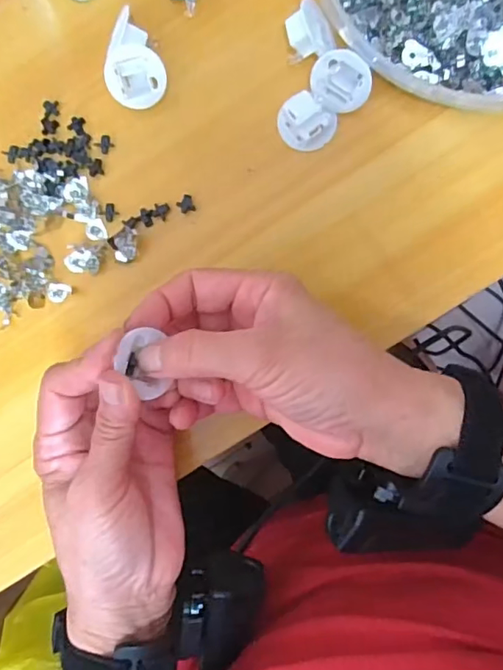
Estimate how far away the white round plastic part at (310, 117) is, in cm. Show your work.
Opposite edges: (284, 103), (329, 142)
Physical size: about 3.4 cm
Apparent size = sqrt((329 - 284)^2 + (142 - 103)^2) = 60 px
Focal length: about 530 px
Distance = focal length * physical size / apparent size = 530 * 3.4 / 60 = 30.0 cm
